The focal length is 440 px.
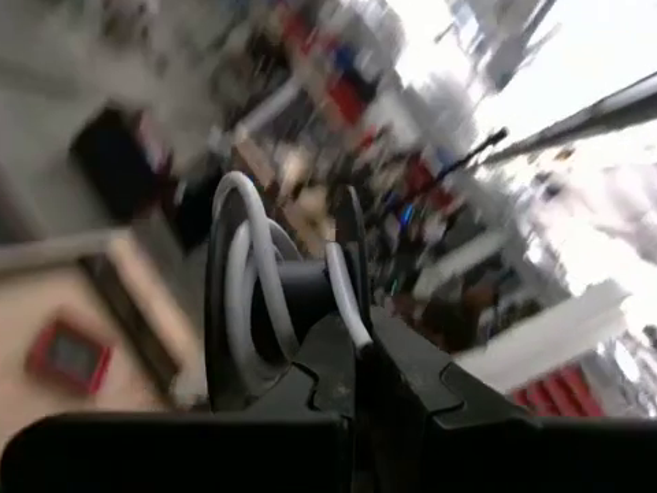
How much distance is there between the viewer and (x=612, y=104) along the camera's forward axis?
2335mm

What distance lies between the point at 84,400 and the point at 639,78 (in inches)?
97.04

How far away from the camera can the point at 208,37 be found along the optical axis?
4.766 meters

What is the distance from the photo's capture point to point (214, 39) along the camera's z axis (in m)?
4.765

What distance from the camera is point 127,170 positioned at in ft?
7.144

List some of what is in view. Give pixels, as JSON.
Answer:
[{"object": "cord", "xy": [260, 267]}]

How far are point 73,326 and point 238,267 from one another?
0.716 metres

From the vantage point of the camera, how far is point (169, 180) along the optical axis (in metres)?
2.137

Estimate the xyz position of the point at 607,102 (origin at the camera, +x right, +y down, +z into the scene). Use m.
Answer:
(1.469, -0.763, 2.389)

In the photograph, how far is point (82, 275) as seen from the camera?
79.2 centimetres

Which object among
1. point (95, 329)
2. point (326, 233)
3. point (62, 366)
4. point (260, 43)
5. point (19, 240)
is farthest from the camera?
point (260, 43)

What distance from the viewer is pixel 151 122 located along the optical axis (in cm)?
232.5

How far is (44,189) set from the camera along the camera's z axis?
1974 mm

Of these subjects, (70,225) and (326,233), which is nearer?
(70,225)

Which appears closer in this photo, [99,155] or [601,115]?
[99,155]

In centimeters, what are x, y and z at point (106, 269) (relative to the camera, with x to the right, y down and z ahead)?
(-42.9, 4.4, 83.3)

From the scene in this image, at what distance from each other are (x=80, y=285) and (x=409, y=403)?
0.845 meters

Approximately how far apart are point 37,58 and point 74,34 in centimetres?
69.9
